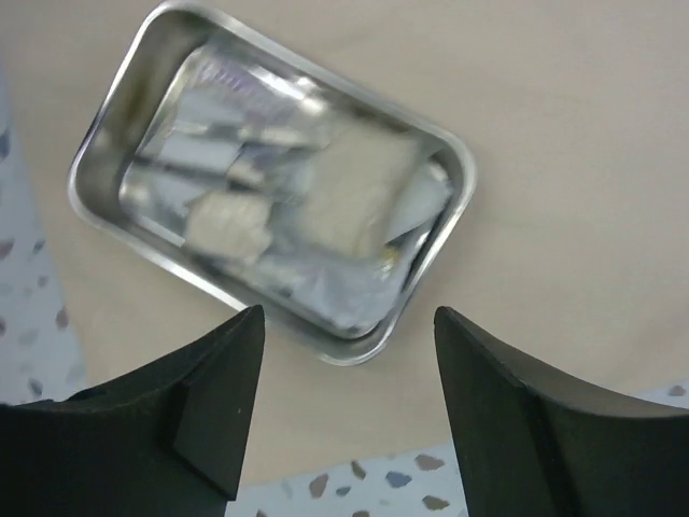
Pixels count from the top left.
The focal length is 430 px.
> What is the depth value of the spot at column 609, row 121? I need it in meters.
about 0.289 metres
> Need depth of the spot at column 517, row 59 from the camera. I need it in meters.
about 0.293 metres
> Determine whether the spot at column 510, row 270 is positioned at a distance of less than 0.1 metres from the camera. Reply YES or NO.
NO
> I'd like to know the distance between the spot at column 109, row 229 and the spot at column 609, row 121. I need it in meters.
about 0.355 metres
